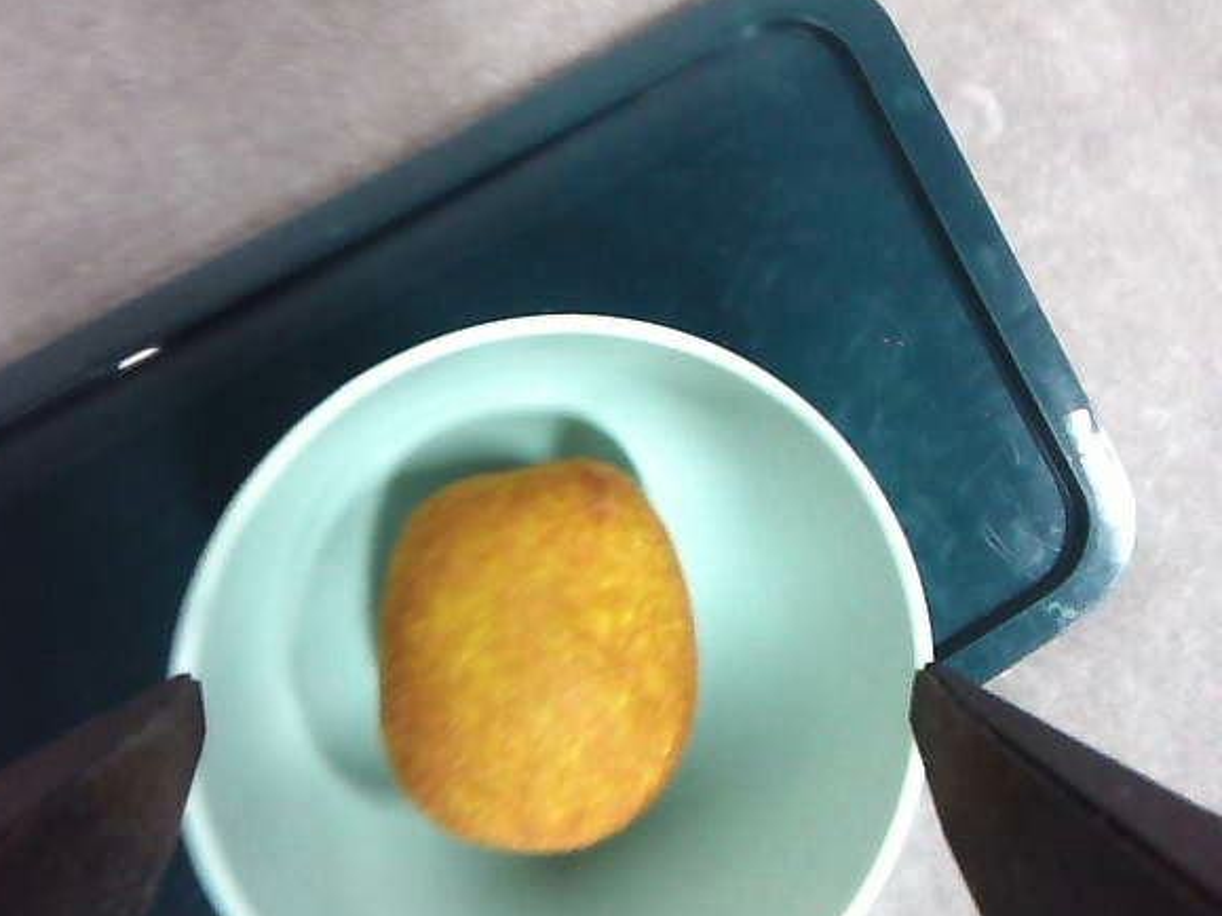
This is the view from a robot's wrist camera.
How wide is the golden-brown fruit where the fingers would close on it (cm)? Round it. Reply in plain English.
About 6 cm, judging by the image.

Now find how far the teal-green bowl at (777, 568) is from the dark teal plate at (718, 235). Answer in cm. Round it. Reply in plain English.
Straight line: 8 cm.

